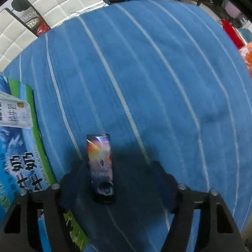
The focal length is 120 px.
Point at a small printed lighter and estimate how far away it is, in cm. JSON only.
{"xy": [101, 161], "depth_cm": 10.3}
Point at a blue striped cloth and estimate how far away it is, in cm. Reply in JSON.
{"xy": [158, 77], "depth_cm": 11.2}
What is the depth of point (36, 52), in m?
0.124
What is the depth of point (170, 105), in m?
0.112
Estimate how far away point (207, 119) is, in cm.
10.8
